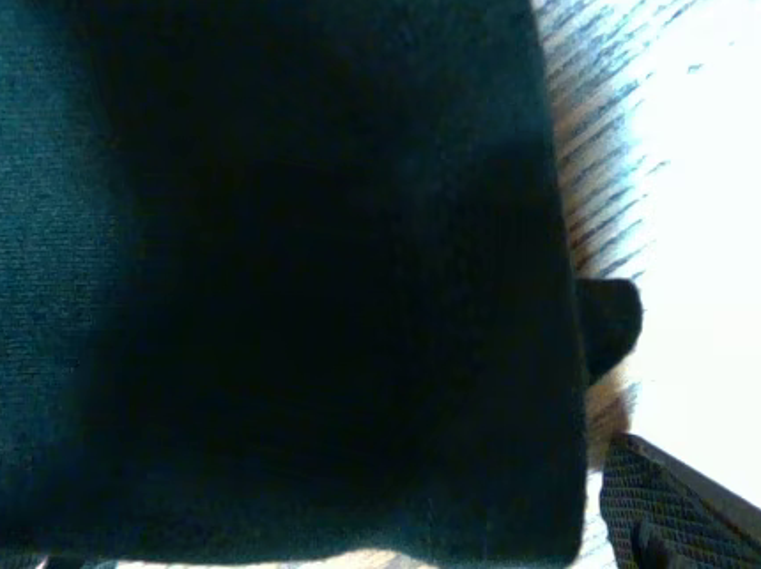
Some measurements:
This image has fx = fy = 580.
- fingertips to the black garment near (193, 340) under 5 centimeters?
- Yes.
